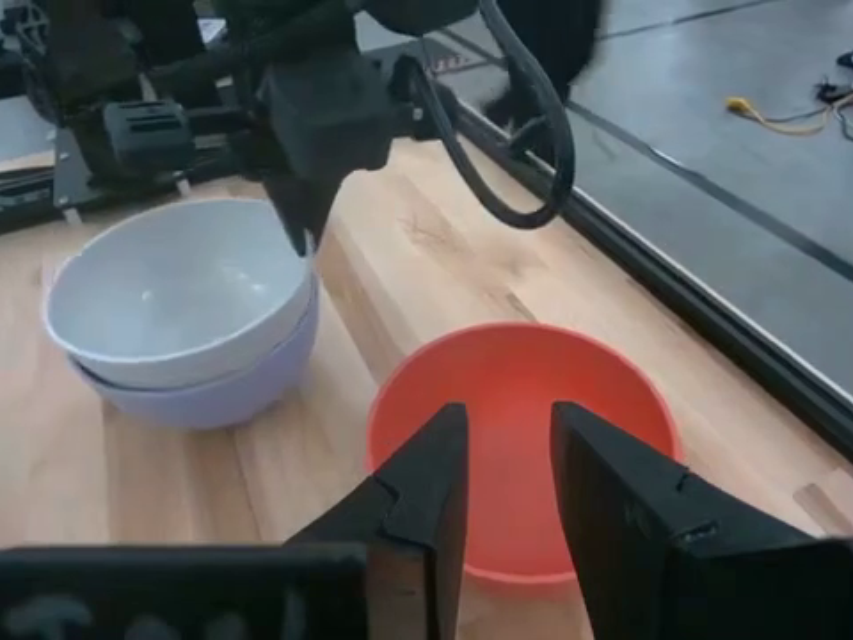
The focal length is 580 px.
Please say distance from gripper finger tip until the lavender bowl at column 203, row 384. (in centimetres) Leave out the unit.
24.1
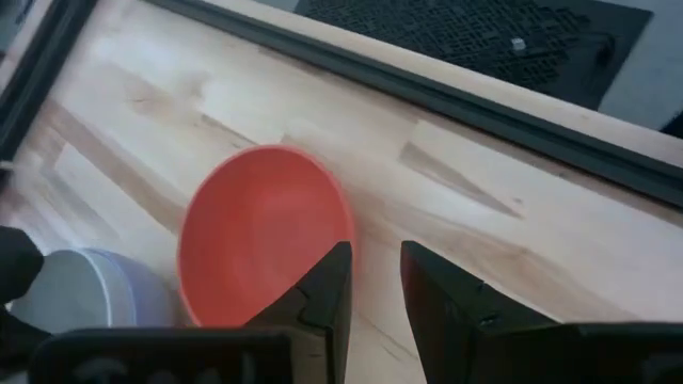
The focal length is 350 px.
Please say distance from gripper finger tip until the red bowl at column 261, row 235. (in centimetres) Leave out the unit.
22.9
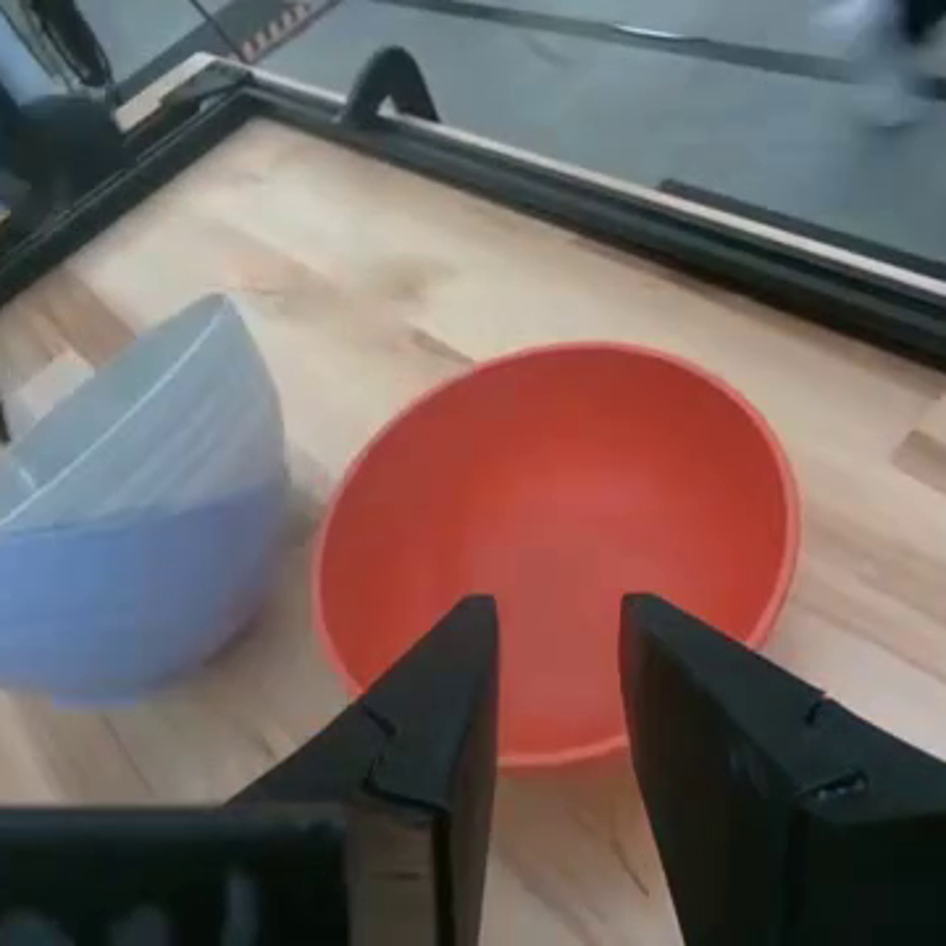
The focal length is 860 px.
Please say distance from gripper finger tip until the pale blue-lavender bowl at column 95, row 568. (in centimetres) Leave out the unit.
19.7
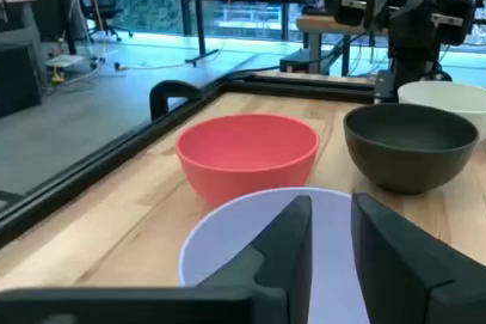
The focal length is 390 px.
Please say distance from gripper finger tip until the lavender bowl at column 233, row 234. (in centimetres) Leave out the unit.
18.3
